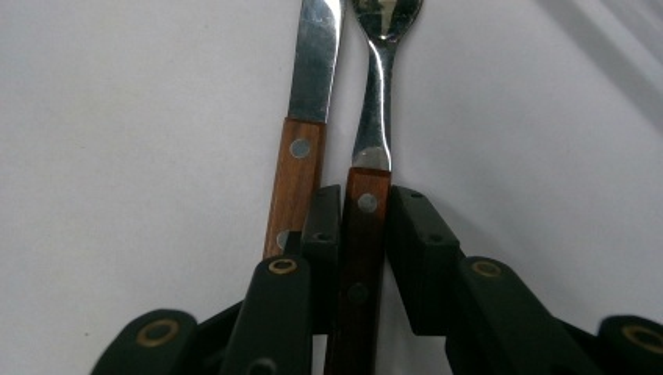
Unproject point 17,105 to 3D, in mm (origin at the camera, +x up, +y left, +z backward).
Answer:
(28, 107, -115)

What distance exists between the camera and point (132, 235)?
11.1 centimetres

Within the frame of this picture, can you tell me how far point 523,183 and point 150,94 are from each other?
12.4 centimetres

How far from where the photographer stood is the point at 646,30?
0.354 feet

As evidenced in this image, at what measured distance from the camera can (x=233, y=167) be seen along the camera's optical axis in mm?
111

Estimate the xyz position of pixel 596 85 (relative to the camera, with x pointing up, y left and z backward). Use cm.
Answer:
(3.3, -8.4, -10.7)

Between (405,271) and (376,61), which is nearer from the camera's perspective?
(405,271)

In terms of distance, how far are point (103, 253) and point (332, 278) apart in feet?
0.282

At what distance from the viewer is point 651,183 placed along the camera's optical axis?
105 millimetres

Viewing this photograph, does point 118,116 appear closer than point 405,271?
No

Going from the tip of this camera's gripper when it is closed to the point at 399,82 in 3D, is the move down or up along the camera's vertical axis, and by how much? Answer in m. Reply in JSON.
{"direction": "up", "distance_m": 0.041}

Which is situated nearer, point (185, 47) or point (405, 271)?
point (405, 271)

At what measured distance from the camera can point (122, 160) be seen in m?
0.112

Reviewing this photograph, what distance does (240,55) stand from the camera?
0.369 ft

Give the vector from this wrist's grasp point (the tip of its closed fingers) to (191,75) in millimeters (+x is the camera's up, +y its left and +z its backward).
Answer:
(44, 55, 0)

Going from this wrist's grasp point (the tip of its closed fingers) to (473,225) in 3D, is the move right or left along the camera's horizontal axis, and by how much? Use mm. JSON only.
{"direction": "right", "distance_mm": 35}

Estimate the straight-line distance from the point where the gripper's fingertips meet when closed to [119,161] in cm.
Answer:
8.1

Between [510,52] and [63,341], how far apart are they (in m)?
0.173

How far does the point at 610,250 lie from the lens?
0.342 feet

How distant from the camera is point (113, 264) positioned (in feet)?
0.363

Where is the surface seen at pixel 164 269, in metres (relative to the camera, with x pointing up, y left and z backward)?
(-0.027, 0.054, -0.110)

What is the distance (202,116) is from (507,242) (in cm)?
10.6

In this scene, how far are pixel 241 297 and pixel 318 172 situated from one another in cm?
4.8

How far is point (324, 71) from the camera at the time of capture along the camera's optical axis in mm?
110

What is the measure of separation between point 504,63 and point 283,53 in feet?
0.234
